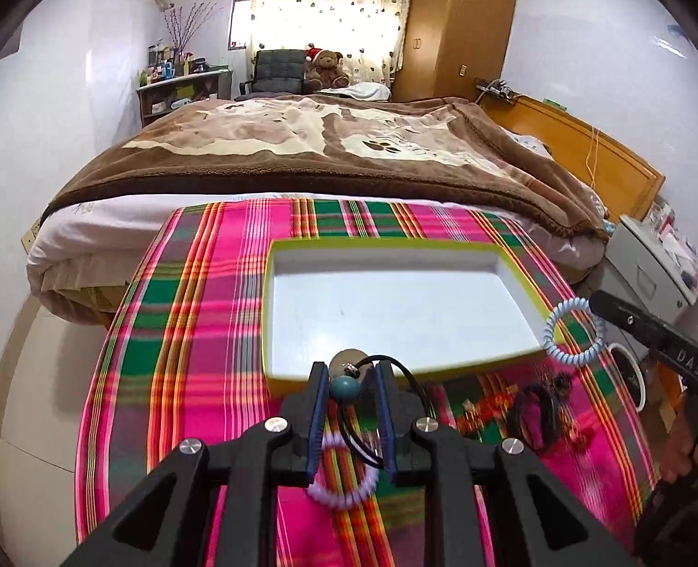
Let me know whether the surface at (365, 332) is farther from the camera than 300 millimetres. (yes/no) no
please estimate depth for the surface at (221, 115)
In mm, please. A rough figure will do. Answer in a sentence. I'd say 992 millimetres.
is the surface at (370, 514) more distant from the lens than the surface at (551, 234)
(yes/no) no
